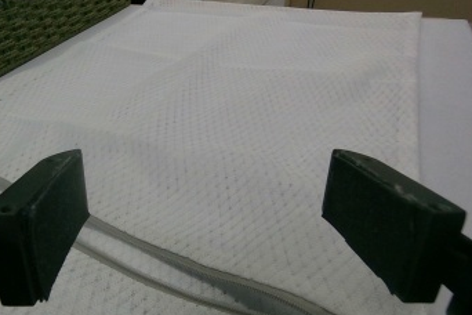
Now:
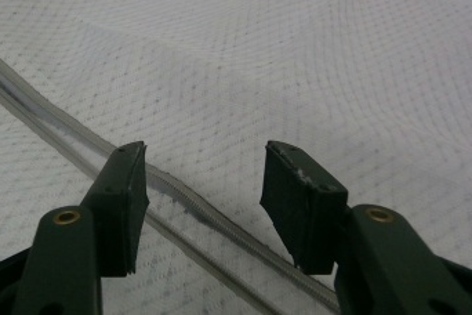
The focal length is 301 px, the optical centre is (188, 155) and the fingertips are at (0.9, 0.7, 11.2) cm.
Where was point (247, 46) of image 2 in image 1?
[127, 116]
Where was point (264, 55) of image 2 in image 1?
[139, 121]
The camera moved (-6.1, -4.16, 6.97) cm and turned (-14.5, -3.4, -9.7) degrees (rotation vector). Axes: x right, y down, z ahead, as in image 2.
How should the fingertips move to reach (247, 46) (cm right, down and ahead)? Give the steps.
Same point in image 1: (127, 116)
Lens distortion: small
With the camera's turn undone = (127, 116) rotated by (14.5, 3.4, 9.7) degrees = (156, 26)
Shift in x = 156 − 247 = -91 px
Pixels from centre = 156 − 188 = -32 px
Depth = (focal length × move right − pixels from centre × move ahead) / shift = (301 × (-6.1) − (-32) × 6.97) / (-91) = (-1836.1 − (-223.04)) / (-91) = -1613.06 / (-91) = 17.7 cm
Right of the camera = (x − centre x) × depth / focal length = (247 − 188) × 17.7 / 301 = 3.5 cm
Down from the camera = (y − centre y) × depth / focal length = (46 − 155) × 17.7 / 301 = -6.4 cm
Offset = (right, down, depth) − fingertips = (3.5, -6.4, 17.7) − (0.9, 0.7, 11.2) = (2.6, -7.1, 6.5) cm
Would closing now pinch that exact spot? no
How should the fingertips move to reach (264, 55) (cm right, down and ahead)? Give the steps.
Same point in image 1: (139, 121)
Lens distortion: small
With the camera's turn undone = (139, 121) rotated by (14.5, 3.4, 9.7) degrees = (168, 34)
Shift in x = 168 − 264 = -96 px
Pixels from centre = 168 − 188 = -20 px
Depth = (focal length × move right − pixels from centre × move ahead) / shift = (301 × (-6.1) − (-20) × 6.97) / (-96) = (-1836.1 − (-139.4)) / (-96) = -1696.7 / (-96) = 17.7 cm
Right of the camera = (x − centre x) × depth / focal length = (264 − 188) × 17.7 / 301 = 4.5 cm
Down from the camera = (y − centre y) × depth / focal length = (55 − 155) × 17.7 / 301 = -5.9 cm
Offset = (right, down, depth) − fingertips = (4.5, -5.9, 17.7) − (0.9, 0.7, 11.2) = (3.6, -6.6, 6.5) cm
Would closing now pinch that exact spot? no
